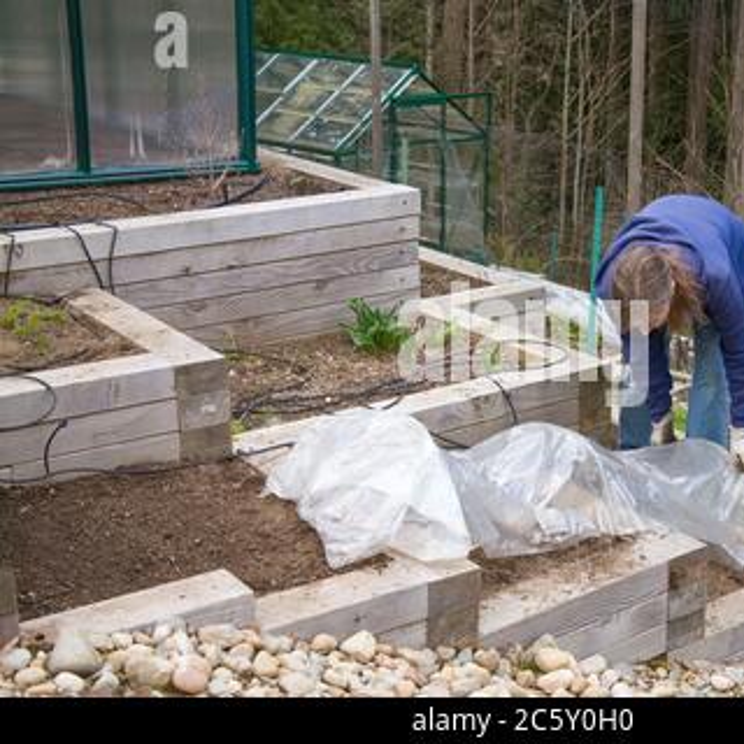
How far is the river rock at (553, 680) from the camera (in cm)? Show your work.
Endpoints: (537, 679), (575, 679)
Actual span ≈ 11.2 cm
Span in the image = 575 - 537 = 38 px
Focal length ≈ 1360 px
Depth = focal length · actual span / span in the image = 1360 · 11.2 / 38 = 400.8 cm
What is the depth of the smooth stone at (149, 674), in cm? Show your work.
Endpoints: (124, 670), (173, 670)
Actual span ≈ 12.2 cm
Span in the image = 173 - 124 = 49 px
Depth = focal length · actual span / span in the image = 1360 · 12.2 / 49 = 338.6 cm
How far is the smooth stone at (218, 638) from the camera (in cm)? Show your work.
Endpoints: (197, 636), (244, 636)
Actual span ≈ 13.0 cm
Span in the image = 244 - 197 = 47 px
Depth = focal length · actual span / span in the image = 1360 · 13.0 / 47 = 376.2 cm
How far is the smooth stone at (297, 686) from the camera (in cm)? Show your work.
Endpoints: (279, 684), (315, 684)
Actual span ≈ 9.4 cm
Span in the image = 315 - 279 = 36 px
Depth = focal length · actual span / span in the image = 1360 · 9.4 / 36 = 355.1 cm
